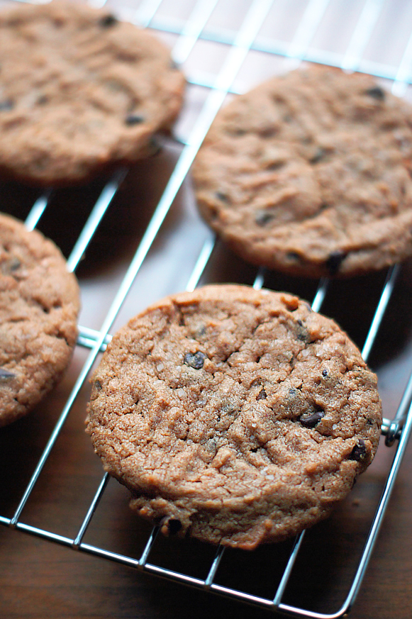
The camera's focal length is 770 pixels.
Query: Could a parallel gripper set to 4 centimeters close around the round cookie at pixel (x=233, y=415)? Write 1 for yes and 0 for no.
Result: 0
Query: Estimate the camera's range to the round cookie at pixel (x=233, y=415). Use centimeters.
Result: roughly 20.3 centimeters
